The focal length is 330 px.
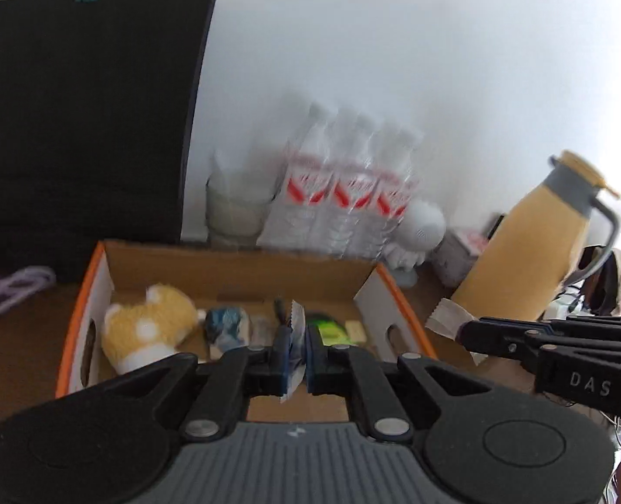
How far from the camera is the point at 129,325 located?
24.1 centimetres

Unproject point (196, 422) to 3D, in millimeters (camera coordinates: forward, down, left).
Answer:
(59, 36, 24)

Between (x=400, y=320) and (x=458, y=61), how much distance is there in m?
0.36

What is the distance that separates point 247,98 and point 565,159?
1.376 feet

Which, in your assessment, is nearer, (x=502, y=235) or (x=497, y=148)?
(x=502, y=235)

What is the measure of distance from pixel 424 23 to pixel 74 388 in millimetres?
531

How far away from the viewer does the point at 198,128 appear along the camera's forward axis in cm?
35.9

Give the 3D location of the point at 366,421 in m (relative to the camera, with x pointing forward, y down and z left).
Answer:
(0.063, 0.037, -0.012)

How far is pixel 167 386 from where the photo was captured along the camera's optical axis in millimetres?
72

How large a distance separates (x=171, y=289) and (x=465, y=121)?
46.2cm

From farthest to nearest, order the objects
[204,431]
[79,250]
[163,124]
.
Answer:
1. [79,250]
2. [163,124]
3. [204,431]

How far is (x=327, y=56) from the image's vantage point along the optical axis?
0.34 meters

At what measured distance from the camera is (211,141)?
0.38 meters

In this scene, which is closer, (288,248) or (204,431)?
(204,431)

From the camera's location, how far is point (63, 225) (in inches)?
10.73

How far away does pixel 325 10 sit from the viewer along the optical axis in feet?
0.97

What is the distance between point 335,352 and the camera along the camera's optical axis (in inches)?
4.07

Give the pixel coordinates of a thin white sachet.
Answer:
(296, 340)
